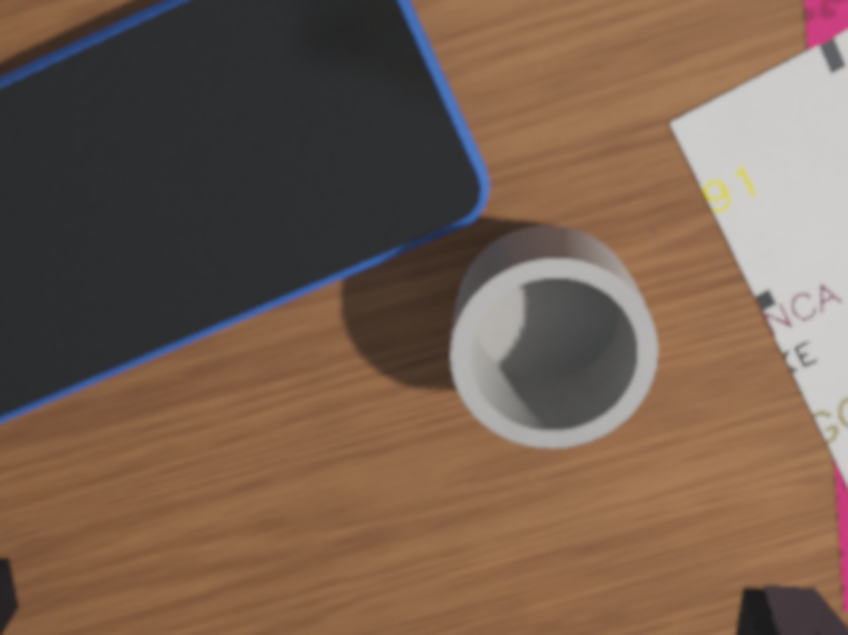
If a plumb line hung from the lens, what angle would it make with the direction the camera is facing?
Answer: Roughly 22 deg.
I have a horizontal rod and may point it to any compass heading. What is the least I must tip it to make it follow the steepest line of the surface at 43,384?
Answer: Roughly 1 deg.
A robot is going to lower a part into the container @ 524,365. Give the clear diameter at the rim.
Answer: Roughly 4 centimetres.
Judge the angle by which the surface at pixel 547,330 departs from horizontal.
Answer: Roughly 0 deg.
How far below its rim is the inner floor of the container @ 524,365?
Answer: Roughly 3 centimetres.
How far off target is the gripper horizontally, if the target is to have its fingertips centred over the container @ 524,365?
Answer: Roughly 5 centimetres.
